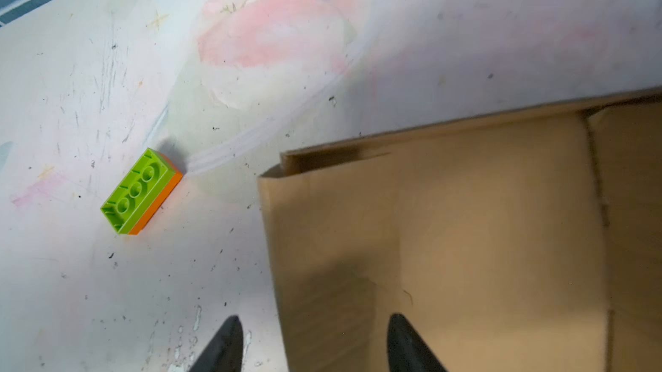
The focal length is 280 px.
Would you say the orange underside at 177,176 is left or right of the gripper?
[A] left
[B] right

[A] left

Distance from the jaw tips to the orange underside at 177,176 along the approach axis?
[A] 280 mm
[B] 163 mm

[B] 163 mm

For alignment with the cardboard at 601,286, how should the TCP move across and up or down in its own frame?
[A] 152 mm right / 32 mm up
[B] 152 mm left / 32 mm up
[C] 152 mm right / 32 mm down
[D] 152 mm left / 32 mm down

[C] 152 mm right / 32 mm down

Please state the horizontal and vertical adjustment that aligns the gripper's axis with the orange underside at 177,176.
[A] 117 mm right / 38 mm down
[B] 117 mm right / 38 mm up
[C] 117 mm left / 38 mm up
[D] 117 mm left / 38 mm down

[D] 117 mm left / 38 mm down

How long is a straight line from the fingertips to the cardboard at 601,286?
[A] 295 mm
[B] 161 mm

[B] 161 mm

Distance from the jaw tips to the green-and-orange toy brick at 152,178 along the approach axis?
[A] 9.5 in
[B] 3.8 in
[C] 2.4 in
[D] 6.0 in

[D] 6.0 in

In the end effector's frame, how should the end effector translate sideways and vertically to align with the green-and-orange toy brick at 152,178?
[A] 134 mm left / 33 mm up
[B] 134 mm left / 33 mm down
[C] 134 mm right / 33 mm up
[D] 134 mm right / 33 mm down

[B] 134 mm left / 33 mm down

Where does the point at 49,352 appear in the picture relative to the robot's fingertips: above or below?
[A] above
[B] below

[B] below

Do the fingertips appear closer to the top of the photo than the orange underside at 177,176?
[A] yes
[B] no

[B] no

